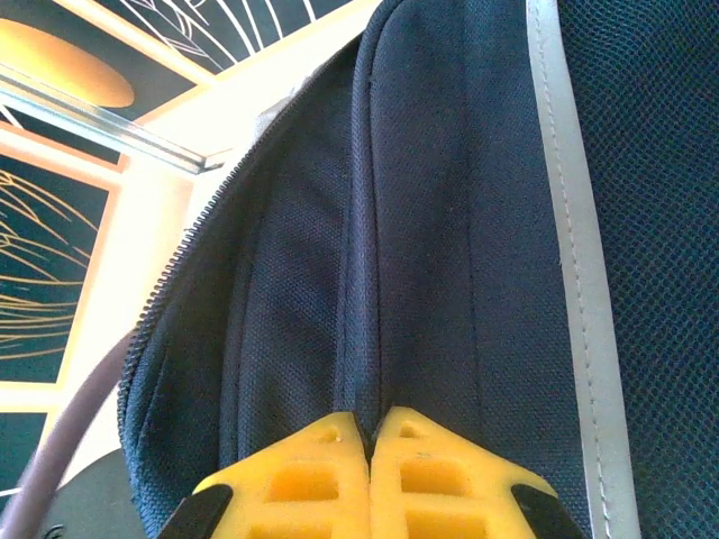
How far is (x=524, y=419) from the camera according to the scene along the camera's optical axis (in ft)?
0.38

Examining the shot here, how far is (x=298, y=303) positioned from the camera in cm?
12.5

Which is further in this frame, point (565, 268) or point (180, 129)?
point (180, 129)

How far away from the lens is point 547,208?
128mm

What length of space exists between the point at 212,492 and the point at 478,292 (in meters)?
0.09

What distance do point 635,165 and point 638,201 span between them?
1.1 centimetres

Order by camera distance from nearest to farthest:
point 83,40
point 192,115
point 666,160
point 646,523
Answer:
point 646,523 → point 666,160 → point 83,40 → point 192,115

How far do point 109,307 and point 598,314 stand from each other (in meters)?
0.75

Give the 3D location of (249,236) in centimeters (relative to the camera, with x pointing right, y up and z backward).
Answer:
(-3.2, 1.1, -13.2)

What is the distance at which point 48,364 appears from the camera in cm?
64.9

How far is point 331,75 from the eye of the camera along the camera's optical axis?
13.8cm

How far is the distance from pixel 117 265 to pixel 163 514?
2.296ft

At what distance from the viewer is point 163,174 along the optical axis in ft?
2.50

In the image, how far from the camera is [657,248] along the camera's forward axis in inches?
4.61

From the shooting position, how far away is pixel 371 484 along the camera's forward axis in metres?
0.06

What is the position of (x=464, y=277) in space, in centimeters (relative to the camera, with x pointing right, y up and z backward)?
(3.1, -0.1, -13.1)

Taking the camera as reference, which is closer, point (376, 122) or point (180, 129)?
point (376, 122)

